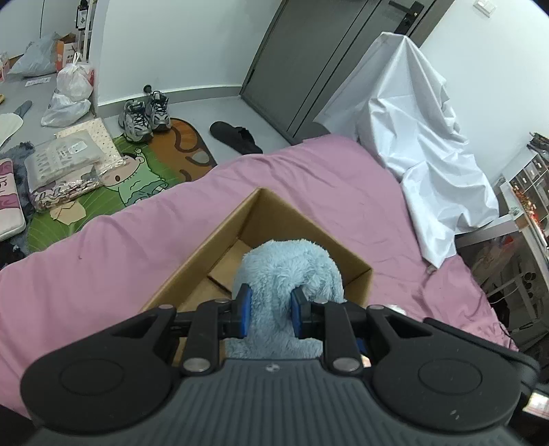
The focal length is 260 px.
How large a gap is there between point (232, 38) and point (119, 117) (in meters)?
0.703

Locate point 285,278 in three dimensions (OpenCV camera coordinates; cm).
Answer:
(0.7, 2.7, 13.9)

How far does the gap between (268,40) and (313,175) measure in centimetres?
122.2

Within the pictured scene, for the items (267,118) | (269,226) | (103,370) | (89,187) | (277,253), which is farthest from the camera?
(267,118)

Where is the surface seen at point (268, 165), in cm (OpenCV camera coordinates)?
(-0.7, -10.8, 42.7)

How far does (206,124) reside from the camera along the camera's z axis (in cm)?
117.1

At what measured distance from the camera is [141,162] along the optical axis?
2.871ft

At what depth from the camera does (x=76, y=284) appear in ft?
0.665

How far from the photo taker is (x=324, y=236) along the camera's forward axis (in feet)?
0.857

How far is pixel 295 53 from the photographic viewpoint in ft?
3.660

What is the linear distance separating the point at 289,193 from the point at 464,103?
2.942ft

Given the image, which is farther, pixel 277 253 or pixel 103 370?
pixel 277 253

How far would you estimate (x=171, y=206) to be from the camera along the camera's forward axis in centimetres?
30.5

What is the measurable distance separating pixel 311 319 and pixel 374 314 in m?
0.027

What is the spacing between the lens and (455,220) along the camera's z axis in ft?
1.990

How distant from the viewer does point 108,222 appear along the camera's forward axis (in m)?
0.257

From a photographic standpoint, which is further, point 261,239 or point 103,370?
point 261,239

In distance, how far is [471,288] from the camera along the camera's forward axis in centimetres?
47.5

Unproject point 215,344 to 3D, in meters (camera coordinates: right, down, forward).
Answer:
(-0.017, 0.035, 0.070)

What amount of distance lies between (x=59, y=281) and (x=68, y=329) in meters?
0.053

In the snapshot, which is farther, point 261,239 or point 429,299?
point 429,299

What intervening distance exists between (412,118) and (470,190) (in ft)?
0.906

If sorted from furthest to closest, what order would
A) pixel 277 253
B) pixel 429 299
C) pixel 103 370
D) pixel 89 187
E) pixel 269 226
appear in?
pixel 89 187 → pixel 429 299 → pixel 269 226 → pixel 277 253 → pixel 103 370
